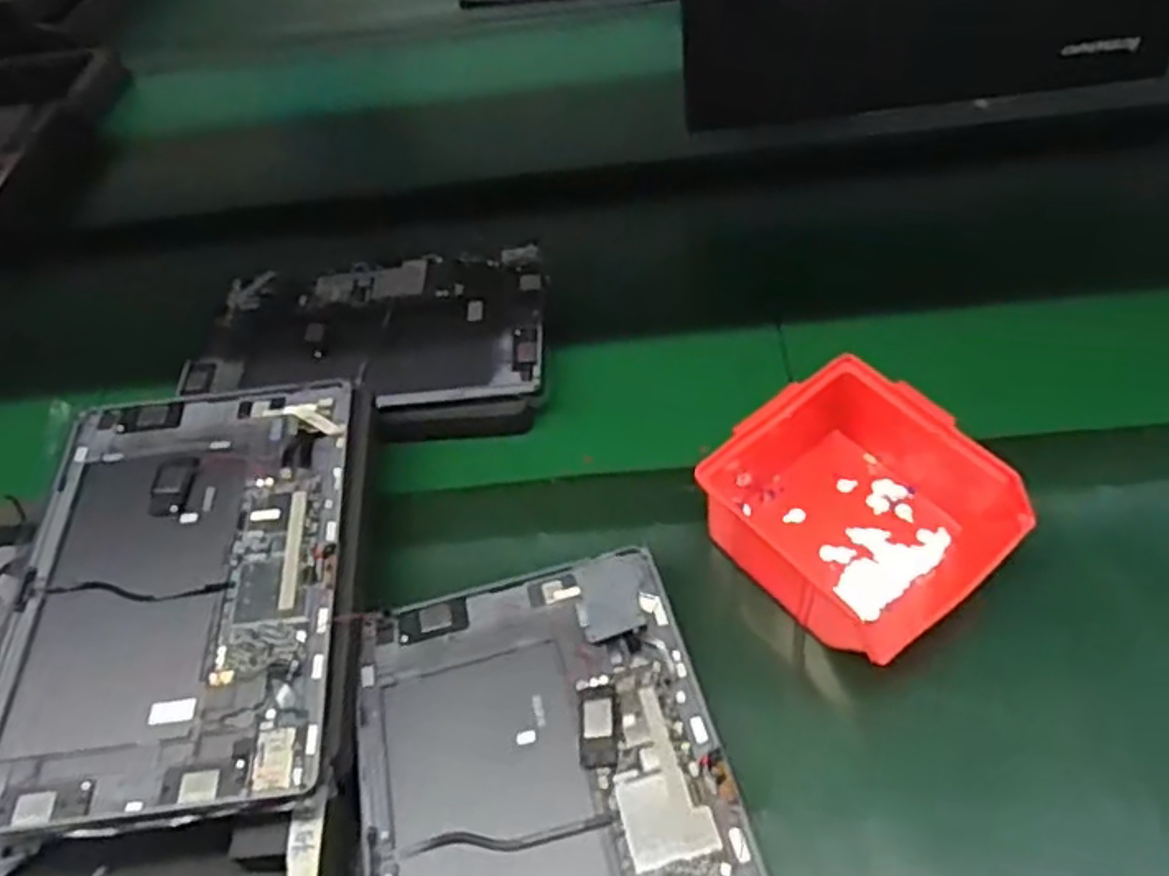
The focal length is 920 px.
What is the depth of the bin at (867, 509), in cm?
50.5
